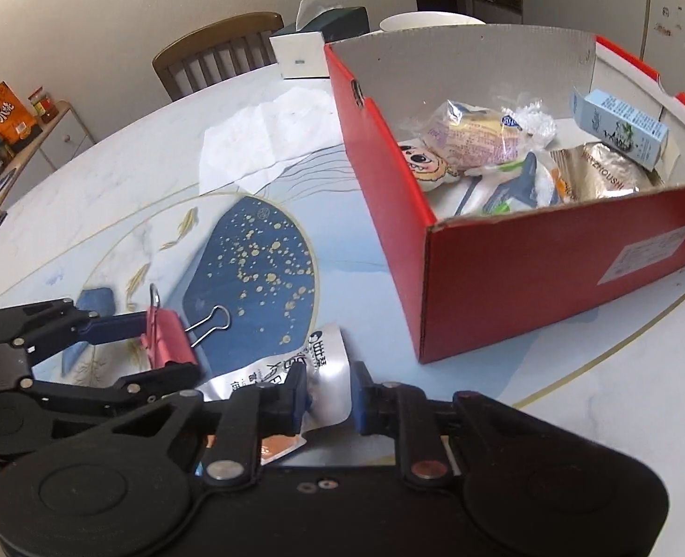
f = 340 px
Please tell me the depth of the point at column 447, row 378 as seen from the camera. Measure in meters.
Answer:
0.178 m
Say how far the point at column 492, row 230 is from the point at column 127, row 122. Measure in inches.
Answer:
53.1 in
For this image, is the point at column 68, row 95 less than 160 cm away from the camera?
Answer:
Yep
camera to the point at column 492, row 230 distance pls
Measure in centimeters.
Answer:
9.7 cm
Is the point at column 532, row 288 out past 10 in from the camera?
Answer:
Nope
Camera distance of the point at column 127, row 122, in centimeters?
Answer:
100.3 cm
